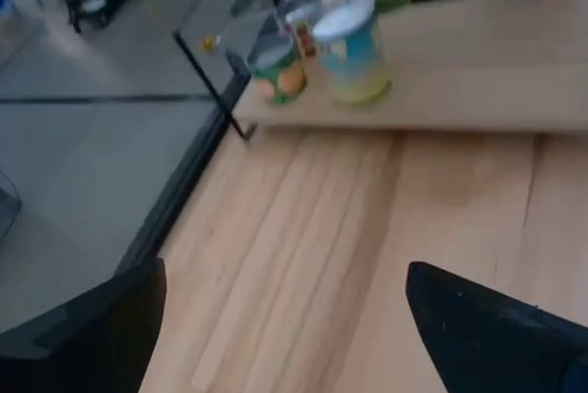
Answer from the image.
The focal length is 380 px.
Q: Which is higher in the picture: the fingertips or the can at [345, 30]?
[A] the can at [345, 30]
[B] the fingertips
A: [A] the can at [345, 30]
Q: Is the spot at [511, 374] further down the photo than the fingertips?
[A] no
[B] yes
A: [B] yes
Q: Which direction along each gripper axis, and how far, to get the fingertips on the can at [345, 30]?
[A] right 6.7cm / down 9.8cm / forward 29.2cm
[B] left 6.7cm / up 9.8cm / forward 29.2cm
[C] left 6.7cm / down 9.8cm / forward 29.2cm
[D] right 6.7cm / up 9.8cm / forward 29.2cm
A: [D] right 6.7cm / up 9.8cm / forward 29.2cm
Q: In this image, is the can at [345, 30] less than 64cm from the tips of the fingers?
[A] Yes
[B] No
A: [A] Yes
